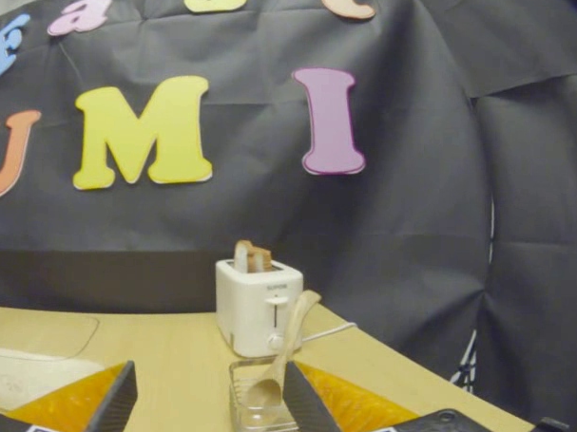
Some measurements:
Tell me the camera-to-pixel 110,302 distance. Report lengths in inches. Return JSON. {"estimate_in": 25.9}
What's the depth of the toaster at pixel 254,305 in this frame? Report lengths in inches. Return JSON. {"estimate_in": 18.5}
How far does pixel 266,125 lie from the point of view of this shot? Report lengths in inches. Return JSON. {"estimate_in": 27.9}
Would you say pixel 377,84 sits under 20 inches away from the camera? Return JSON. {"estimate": false}
